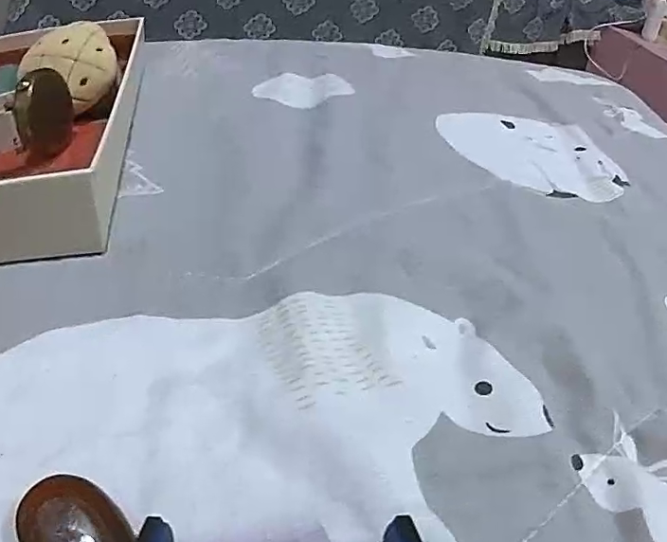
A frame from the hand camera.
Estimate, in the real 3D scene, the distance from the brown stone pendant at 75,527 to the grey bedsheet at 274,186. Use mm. 164
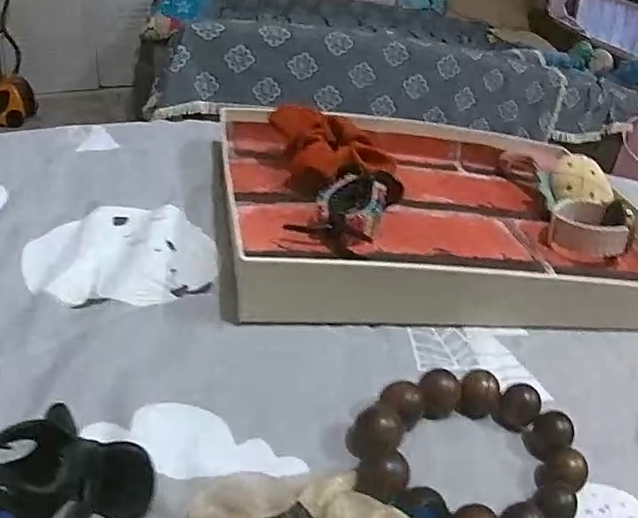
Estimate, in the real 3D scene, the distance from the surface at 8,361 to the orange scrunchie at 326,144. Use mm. 261
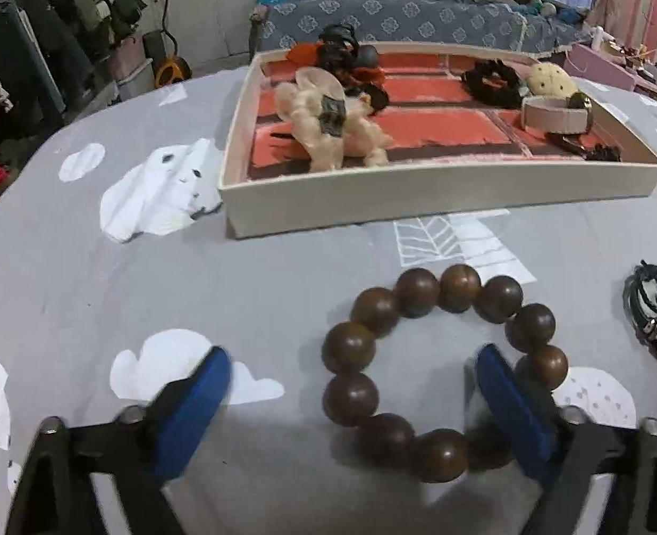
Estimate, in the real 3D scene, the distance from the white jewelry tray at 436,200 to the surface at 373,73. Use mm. 151
